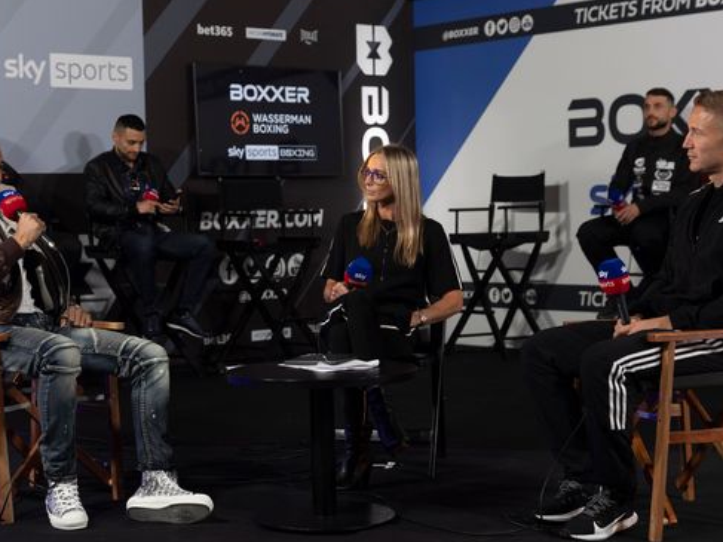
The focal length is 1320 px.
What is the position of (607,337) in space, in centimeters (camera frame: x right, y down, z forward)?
(74, 20, 401)

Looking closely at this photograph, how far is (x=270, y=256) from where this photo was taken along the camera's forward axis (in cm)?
872

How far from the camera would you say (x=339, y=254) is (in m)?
4.74

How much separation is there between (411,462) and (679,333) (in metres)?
1.54

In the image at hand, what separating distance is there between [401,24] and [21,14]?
2.98 meters

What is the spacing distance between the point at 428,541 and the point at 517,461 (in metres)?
1.29

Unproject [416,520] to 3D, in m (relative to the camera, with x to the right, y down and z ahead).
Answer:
(0.16, 0.75, 3.98)

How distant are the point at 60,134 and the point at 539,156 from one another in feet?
10.3

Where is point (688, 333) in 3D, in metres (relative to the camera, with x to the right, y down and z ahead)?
(0.89, 0.17, 3.67)

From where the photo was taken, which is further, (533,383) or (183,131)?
(183,131)

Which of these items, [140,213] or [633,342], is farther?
[140,213]

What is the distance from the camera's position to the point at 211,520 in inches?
158

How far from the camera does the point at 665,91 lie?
24.5ft

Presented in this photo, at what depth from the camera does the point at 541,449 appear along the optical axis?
5187mm

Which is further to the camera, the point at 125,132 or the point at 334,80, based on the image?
the point at 334,80

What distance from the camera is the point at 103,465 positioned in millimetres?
4875

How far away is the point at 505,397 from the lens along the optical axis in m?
6.60

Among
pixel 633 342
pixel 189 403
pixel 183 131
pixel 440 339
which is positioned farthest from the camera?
pixel 183 131

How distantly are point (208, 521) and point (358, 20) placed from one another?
18.8 feet

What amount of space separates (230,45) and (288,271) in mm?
1510

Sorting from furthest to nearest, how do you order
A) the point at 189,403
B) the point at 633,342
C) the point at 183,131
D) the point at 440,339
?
1. the point at 183,131
2. the point at 189,403
3. the point at 440,339
4. the point at 633,342

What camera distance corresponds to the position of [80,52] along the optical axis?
772 cm

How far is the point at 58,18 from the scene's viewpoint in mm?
7623
